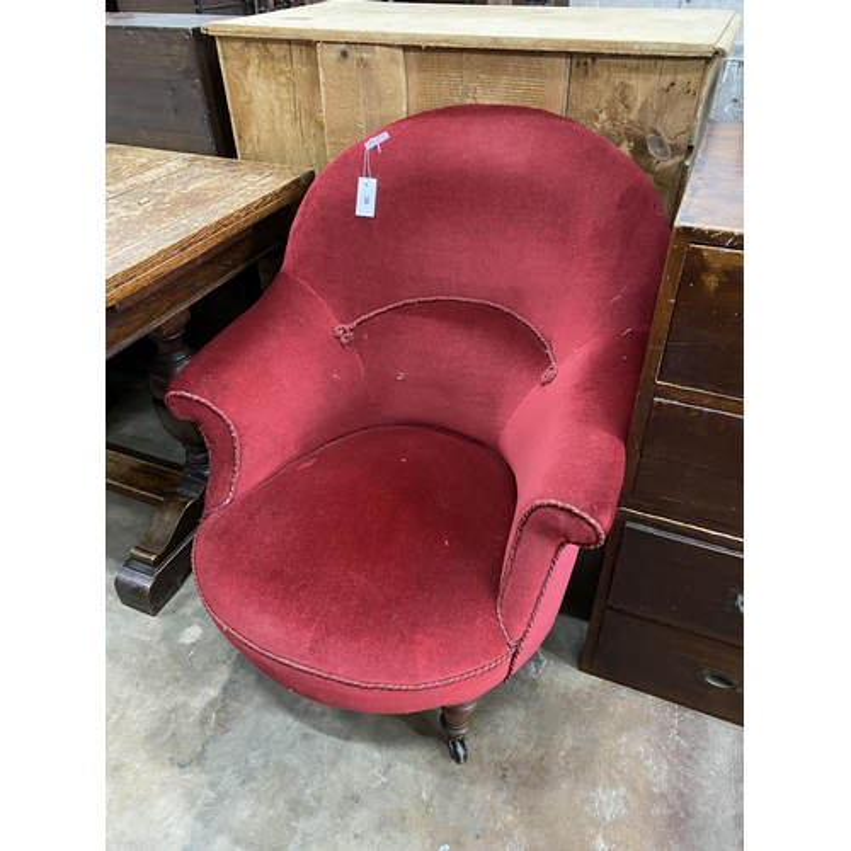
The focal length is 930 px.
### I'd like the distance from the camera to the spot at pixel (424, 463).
1.59 metres

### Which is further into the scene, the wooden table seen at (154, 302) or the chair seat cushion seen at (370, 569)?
the wooden table

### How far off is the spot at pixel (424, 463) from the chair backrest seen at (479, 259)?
0.35 metres

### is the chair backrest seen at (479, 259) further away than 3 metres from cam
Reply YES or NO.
NO

